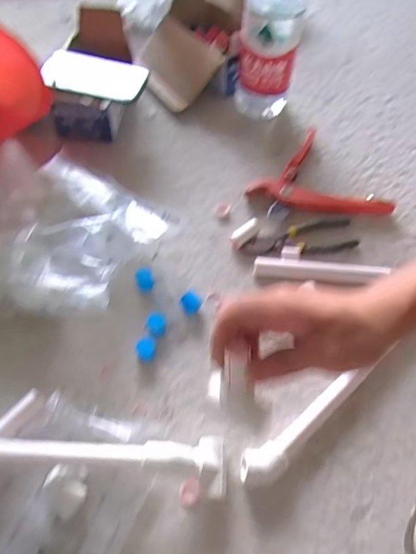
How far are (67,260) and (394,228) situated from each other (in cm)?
44.9

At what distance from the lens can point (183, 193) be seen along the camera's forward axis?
666 mm

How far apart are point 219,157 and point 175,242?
0.171m

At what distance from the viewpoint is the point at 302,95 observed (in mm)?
780

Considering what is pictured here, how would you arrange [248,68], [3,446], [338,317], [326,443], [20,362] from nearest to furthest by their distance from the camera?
[338,317] < [3,446] < [326,443] < [20,362] < [248,68]

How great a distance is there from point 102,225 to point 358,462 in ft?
1.311

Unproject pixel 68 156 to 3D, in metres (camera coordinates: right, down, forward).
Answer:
(-0.201, -0.174, 0.632)

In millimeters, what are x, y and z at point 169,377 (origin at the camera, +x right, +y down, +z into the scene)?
(-46, 117, 512)

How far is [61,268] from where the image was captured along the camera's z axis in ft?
1.663

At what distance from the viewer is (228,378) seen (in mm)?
350

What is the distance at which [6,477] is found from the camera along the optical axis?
0.439 m

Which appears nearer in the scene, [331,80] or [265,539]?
[265,539]

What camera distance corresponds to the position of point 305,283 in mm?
570

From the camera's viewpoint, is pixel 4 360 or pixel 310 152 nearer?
pixel 4 360

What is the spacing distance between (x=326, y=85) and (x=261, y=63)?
0.188 meters

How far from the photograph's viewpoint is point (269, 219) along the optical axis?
62.0 cm

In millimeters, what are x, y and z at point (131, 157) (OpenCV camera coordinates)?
(-121, -190, 696)

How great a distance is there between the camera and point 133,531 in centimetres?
42.7

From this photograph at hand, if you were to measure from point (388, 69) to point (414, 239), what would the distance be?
0.386m

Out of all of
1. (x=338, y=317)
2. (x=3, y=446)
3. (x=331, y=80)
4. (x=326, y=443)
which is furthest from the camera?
(x=331, y=80)

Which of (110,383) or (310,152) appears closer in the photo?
(110,383)

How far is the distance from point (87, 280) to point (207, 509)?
27.3 cm

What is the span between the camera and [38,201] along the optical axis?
23.44 inches
